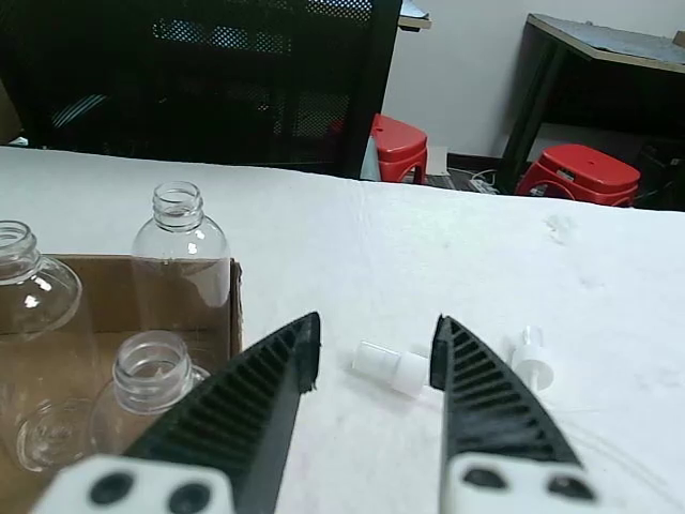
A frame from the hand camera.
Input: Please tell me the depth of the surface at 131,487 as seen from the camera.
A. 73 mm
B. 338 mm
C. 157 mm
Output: A
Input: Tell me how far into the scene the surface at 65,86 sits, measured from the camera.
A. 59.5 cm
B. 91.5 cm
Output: A
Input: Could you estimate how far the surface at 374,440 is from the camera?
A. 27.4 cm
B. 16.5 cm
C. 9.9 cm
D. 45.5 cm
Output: A
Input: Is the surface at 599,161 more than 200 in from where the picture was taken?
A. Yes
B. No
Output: B
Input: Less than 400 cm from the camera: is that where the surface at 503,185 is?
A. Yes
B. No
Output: A
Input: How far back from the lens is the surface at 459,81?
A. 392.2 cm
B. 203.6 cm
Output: B
